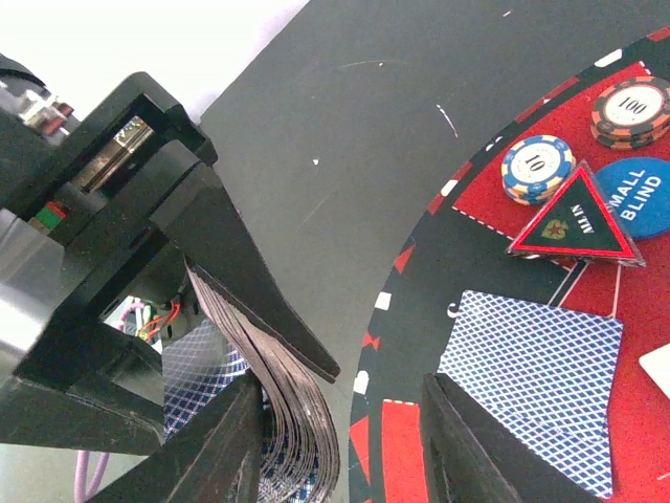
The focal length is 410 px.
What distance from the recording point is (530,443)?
207mm

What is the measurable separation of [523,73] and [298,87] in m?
0.248

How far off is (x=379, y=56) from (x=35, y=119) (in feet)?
1.173

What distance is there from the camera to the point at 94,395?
0.106 meters

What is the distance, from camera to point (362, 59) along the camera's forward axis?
41.3 centimetres

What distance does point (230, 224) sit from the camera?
10.8cm

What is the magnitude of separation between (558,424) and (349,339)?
0.141 m

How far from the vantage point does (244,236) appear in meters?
0.111

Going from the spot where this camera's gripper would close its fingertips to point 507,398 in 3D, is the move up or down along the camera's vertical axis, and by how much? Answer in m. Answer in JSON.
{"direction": "down", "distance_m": 0.045}

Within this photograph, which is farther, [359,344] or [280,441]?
[359,344]

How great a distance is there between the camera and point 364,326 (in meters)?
0.295

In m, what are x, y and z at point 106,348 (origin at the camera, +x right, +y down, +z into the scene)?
(-0.072, 0.031, 0.130)

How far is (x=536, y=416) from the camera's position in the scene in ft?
0.683

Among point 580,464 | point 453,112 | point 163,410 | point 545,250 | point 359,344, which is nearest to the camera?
point 163,410

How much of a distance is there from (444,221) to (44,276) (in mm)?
244

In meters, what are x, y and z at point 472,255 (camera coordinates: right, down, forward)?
(0.093, 0.002, 0.267)

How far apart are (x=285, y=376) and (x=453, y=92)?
1.000 feet

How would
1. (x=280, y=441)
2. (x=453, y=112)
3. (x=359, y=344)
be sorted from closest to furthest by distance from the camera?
(x=280, y=441) < (x=359, y=344) < (x=453, y=112)

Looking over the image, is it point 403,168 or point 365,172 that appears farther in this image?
point 365,172

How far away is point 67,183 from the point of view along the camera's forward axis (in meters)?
0.098

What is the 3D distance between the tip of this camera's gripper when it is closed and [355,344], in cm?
20.1

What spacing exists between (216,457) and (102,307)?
10.0 cm

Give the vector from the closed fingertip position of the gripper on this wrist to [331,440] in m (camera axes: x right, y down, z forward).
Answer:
(-0.003, 0.012, 0.003)

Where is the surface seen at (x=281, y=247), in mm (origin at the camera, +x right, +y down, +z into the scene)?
(-46, -5, 378)

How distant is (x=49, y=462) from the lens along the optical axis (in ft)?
1.525

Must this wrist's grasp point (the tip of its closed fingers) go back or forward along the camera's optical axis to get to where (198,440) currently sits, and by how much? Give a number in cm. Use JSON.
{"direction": "back", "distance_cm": 3.4}

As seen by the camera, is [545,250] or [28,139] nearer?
[28,139]
